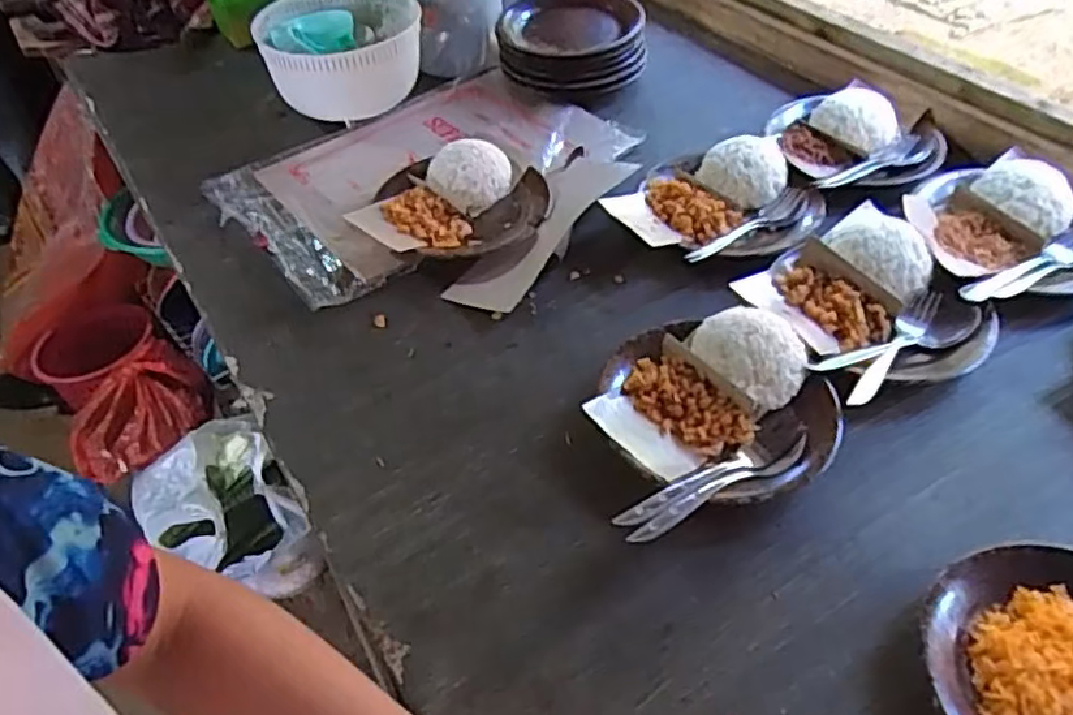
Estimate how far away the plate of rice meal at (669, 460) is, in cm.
63.5
